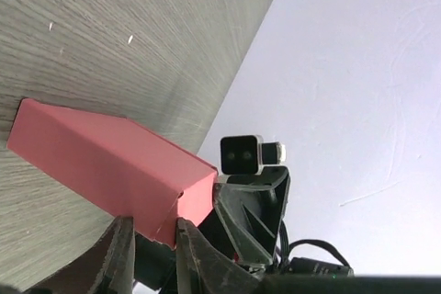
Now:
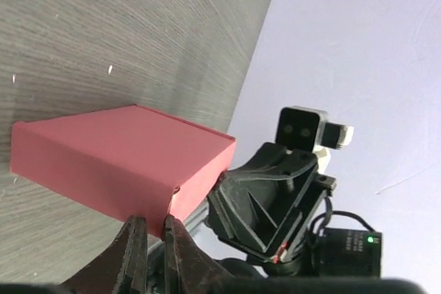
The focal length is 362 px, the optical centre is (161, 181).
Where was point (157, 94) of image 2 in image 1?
[163, 74]
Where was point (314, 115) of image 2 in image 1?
moved
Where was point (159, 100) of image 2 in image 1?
[163, 81]
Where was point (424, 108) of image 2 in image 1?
[394, 131]
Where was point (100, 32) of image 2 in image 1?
[130, 0]
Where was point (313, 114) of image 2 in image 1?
moved
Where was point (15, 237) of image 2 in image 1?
[19, 190]
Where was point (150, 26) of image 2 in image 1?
[170, 5]
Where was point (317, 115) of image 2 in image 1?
moved
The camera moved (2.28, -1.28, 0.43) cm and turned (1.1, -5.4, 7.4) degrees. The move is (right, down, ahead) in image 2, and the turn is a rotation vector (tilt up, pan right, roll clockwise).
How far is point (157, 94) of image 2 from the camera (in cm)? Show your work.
Same point in image 1: (163, 74)
Lens distortion: small
Corrected for the turn = (163, 74) rotated by (-1.1, 5.4, -7.4) degrees = (184, 80)
Disparity in x = 184 - 157 = 27 px
Pixels from centre = 184 - 161 = 23 px
Depth = (focal length * move right - pixels from centre * move ahead) / disparity = (362 * 2.28 - 23 * 0.43) / 27 = (825.36 - 9.89) / 27 = 815.47 / 27 = 30.2 cm
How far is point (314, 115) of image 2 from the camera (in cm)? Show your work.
Same point in image 1: it moved, so can't triangulate
Depth by eye ~ 33.4 cm
